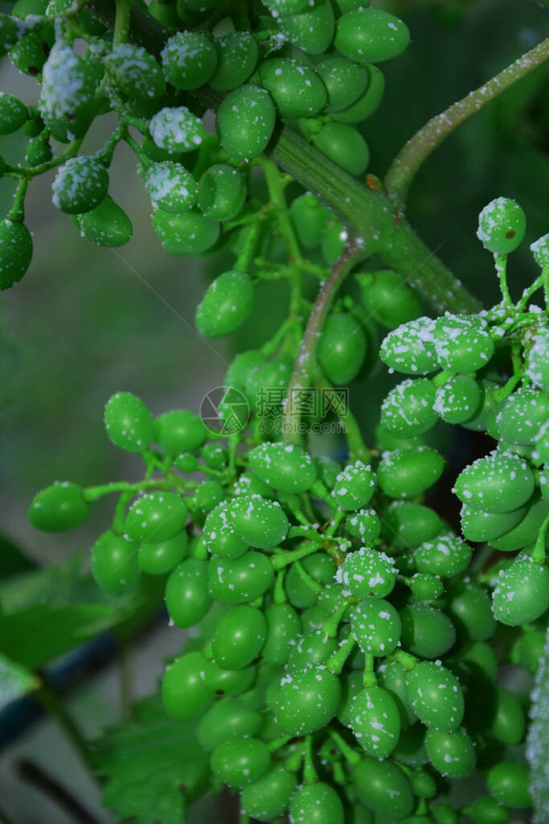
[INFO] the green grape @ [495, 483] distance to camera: 186 millimeters
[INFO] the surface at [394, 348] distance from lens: 192 millimeters
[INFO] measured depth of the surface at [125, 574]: 235 millimeters
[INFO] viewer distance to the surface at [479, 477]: 187 millimeters
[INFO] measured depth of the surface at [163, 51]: 189 millimeters
